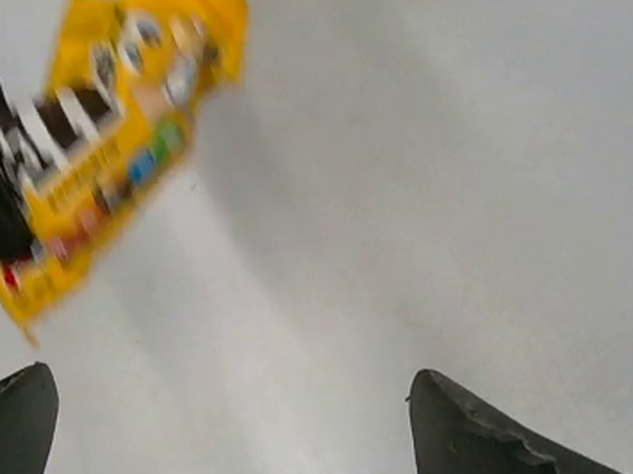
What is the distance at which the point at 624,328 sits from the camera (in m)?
0.32

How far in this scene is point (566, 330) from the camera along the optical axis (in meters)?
0.32

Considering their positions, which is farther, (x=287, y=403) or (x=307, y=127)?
(x=307, y=127)

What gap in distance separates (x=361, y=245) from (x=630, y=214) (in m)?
0.12

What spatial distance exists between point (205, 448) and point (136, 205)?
19.2cm

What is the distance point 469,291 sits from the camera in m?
0.33

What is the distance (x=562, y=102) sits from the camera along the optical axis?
0.34 m

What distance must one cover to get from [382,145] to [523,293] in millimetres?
101

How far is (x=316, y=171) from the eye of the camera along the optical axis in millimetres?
366

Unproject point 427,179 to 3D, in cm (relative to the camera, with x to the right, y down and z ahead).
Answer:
(5.3, -2.8, 35.2)

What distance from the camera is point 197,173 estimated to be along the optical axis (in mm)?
382

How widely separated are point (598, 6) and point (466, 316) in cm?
16.0

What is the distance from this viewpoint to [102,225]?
18.8cm

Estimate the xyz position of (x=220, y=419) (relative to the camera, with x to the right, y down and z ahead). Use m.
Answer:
(-0.049, 0.093, 0.347)

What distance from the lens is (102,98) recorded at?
181 millimetres

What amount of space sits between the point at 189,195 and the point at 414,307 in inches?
5.34

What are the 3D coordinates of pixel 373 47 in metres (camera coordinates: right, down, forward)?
(0.029, -0.097, 0.375)

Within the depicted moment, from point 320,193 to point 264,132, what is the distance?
0.05 metres

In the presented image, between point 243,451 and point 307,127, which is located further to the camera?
point 307,127

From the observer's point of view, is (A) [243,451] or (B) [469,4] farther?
(B) [469,4]

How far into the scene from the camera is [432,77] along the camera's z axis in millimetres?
363
